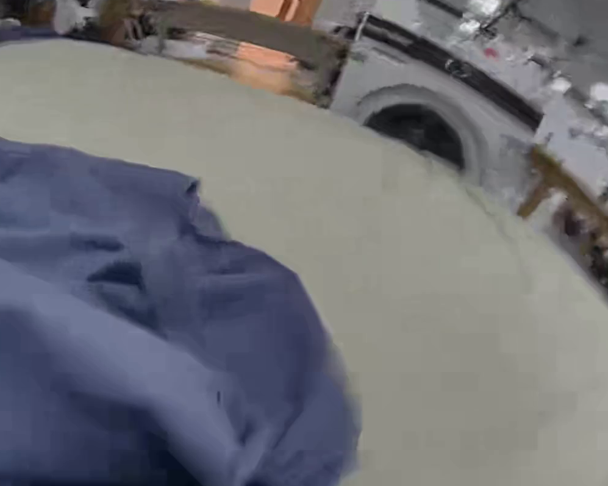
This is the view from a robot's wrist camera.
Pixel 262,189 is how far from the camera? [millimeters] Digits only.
272

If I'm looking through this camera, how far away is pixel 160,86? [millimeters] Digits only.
462

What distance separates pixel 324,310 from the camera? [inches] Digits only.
7.3

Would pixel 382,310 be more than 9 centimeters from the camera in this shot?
yes

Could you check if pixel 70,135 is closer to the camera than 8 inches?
no

